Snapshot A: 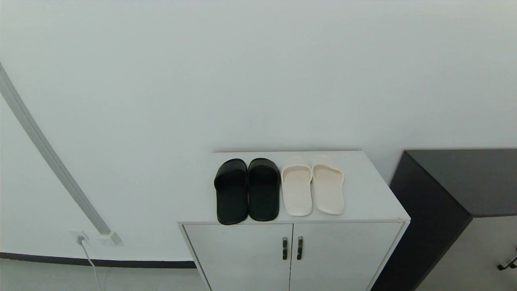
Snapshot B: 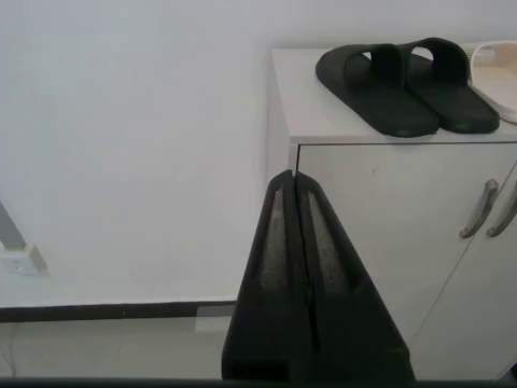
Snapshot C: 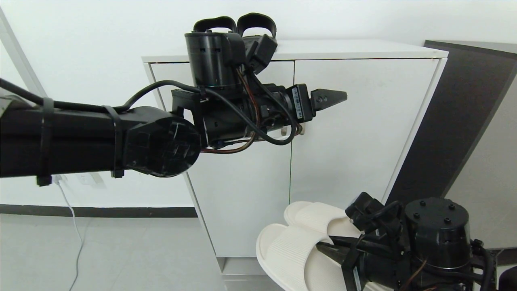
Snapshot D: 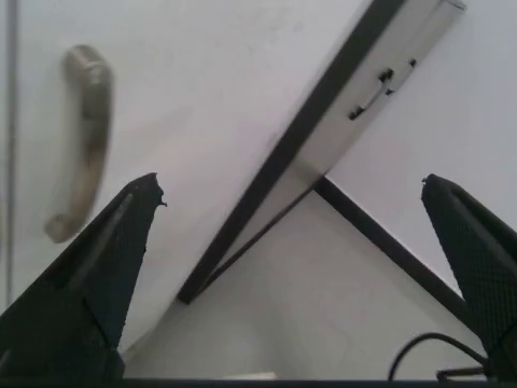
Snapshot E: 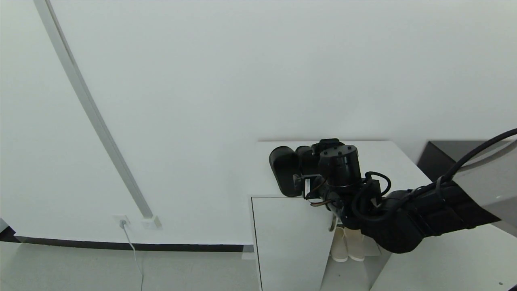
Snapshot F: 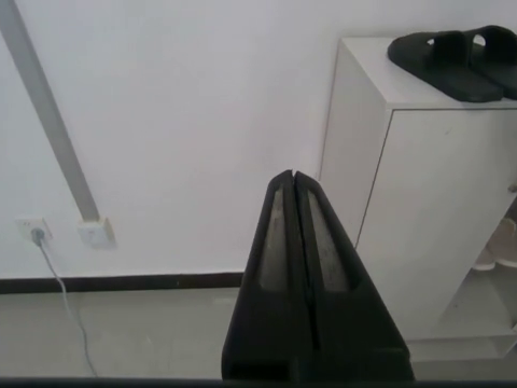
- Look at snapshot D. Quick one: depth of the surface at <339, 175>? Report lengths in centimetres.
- 122 cm.
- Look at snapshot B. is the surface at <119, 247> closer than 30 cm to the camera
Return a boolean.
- False
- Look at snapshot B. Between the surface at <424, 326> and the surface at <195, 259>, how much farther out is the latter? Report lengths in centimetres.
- 24 cm.
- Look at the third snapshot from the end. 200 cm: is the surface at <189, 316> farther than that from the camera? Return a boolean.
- False
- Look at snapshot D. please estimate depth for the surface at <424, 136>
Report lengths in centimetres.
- 103 cm.
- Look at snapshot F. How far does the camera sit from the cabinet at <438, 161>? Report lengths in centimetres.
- 46 cm.
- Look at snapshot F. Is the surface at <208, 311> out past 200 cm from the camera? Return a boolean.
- False
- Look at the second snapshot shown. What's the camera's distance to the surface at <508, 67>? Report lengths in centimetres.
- 42 cm.
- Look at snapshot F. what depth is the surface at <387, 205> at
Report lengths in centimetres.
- 50 cm.
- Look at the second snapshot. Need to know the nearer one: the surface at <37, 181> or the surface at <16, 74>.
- The surface at <16, 74>.
